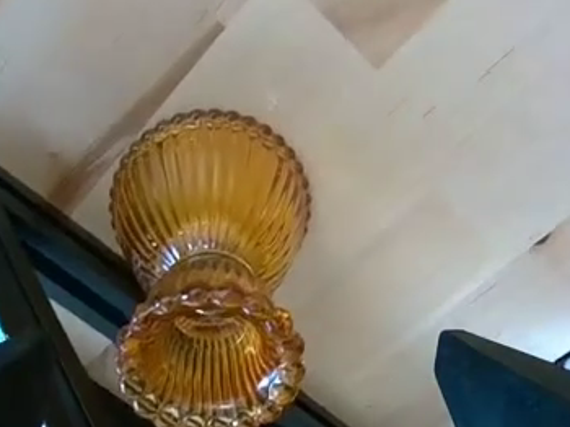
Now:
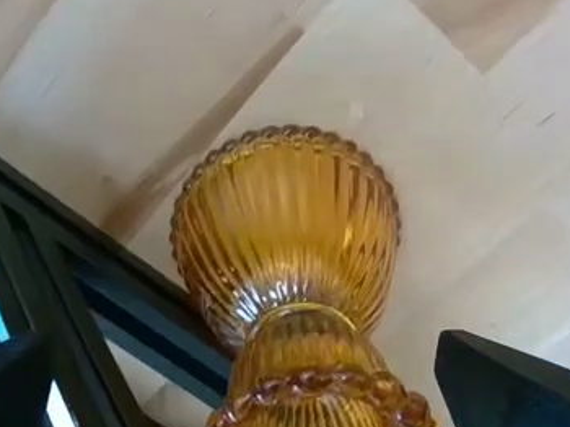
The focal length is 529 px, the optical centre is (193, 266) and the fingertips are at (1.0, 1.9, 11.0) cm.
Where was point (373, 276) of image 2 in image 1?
[282, 240]
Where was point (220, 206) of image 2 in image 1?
[149, 177]
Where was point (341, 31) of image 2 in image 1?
[257, 28]
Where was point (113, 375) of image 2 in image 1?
[58, 336]
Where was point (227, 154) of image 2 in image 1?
[158, 133]
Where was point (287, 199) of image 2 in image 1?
[206, 172]
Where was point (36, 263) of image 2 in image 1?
out of view
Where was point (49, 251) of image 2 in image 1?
out of view
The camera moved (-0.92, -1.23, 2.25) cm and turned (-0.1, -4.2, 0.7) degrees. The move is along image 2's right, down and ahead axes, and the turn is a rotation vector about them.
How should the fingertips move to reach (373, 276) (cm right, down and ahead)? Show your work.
Same point in image 1: (282, 240)
Lens distortion: small
Corrected for the turn = (282, 240) rotated by (0.1, 4.2, -0.7) degrees = (322, 237)
Parallax in x = 322 - 373 = -51 px
Pixels from centre = 322 - 193 = 129 px
Depth = (focal length * move right - pixels from centre * move ahead) / parallax = (529 * (-0.92) - 129 * 2.25) / (-51) = (-486.68 - 290.25) / (-51) = -776.93 / (-51) = 15.2 cm
Right of the camera = (x - centre x) * depth / focal length = (373 - 193) * 15.2 / 529 = 5.2 cm
Down from the camera = (y - centre y) * depth / focal length = (276 - 266) * 15.2 / 529 = 0.3 cm
Offset = (right, down, depth) - fingertips = (5.2, 0.3, 15.2) - (1.0, 1.9, 11.0) = (4.2, -1.6, 4.2) cm
Between the fingers? no
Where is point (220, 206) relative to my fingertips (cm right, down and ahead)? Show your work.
Same point in image 1: (149, 177)
Lens distortion: small
Corrected for the turn = (149, 177) rotated by (0.1, 4.2, -0.7) degrees = (187, 177)
Parallax in x = 187 - 220 = -33 px
Pixels from centre = 187 - 193 = -6 px
Depth = (focal length * move right - pixels from centre * move ahead) / parallax = (529 * (-0.92) - (-6) * 2.25) / (-33) = (-486.68 - (-13.5)) / (-33) = -473.18 / (-33) = 14.3 cm
Right of the camera = (x - centre x) * depth / focal length = (220 - 193) * 14.3 / 529 = 0.7 cm
Down from the camera = (y - centre y) * depth / focal length = (206 - 266) * 14.3 / 529 = -1.6 cm
Offset = (right, down, depth) - fingertips = (0.7, -1.6, 14.3) - (1.0, 1.9, 11.0) = (-0.3, -3.5, 3.3) cm
Between the fingers? no
